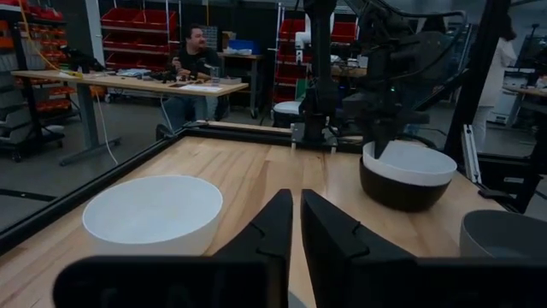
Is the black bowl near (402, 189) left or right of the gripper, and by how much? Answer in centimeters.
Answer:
20.1 centimeters right
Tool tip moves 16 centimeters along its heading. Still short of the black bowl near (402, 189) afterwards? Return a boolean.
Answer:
True
